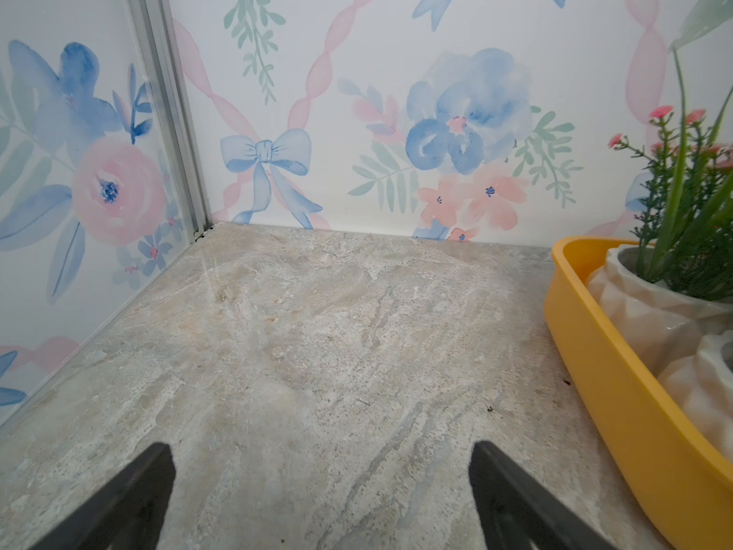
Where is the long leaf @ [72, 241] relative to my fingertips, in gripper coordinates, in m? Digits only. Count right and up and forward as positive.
[-0.264, -0.027, 0.247]

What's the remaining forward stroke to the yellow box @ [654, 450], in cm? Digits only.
3.9

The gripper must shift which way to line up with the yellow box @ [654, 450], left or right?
right

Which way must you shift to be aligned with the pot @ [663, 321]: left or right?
right

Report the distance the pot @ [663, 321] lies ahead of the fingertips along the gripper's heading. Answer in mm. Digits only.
109

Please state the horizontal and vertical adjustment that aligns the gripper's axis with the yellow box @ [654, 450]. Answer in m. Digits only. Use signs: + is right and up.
[0.166, -0.054]

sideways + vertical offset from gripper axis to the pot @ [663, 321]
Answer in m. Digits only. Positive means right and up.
[0.227, -0.029]

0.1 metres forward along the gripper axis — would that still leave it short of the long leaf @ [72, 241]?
Yep.

